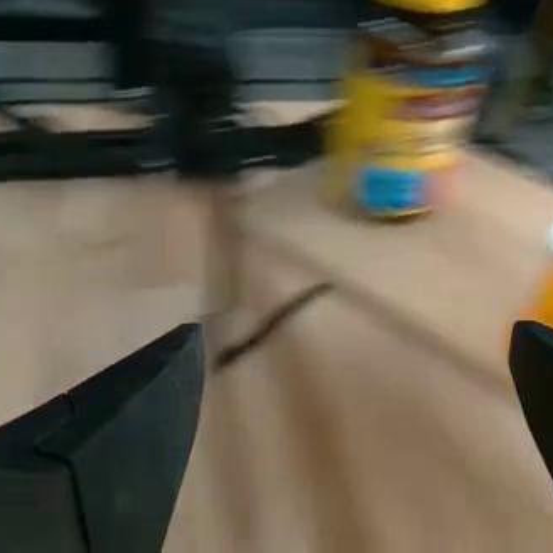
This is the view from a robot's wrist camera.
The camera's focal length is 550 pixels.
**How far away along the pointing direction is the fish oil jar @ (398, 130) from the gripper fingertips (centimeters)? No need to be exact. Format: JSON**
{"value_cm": 19}

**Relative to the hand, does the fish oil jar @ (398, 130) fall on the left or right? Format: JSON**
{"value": "right"}

